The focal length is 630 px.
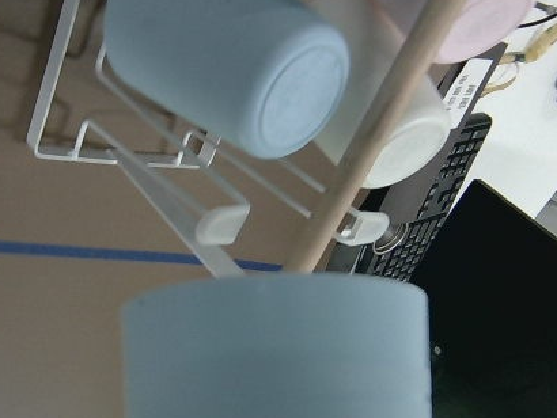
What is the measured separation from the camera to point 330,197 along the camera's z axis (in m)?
0.278

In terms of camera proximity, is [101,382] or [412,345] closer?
[412,345]

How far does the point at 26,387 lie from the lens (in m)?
0.488

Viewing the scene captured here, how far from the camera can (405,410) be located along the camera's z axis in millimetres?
117

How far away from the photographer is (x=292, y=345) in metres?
0.107

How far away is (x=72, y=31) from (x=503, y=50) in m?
0.492

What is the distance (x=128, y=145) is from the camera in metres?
0.410

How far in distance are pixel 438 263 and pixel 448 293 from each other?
1.34 inches

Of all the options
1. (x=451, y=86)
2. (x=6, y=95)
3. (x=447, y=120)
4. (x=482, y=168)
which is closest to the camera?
(x=447, y=120)

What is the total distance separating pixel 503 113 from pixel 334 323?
0.862 metres

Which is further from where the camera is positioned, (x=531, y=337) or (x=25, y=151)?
(x=531, y=337)

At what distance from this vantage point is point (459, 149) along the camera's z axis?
2.789ft

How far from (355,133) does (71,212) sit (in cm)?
22.5

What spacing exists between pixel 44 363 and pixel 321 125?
33.9 cm

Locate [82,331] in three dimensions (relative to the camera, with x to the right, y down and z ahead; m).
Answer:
(-0.157, 0.099, 0.490)

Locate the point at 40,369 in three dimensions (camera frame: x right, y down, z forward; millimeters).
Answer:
(-191, 129, 485)

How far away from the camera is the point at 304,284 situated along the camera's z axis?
11.0 cm

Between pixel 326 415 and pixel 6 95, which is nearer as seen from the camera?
pixel 326 415

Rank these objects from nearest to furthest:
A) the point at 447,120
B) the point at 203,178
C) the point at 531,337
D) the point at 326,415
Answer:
the point at 326,415, the point at 447,120, the point at 203,178, the point at 531,337

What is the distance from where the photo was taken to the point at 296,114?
24.8 centimetres

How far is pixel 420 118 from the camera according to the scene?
30.2 centimetres

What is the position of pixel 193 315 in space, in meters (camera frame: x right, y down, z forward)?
(-0.015, 0.019, 0.111)

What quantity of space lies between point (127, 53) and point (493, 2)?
150 mm
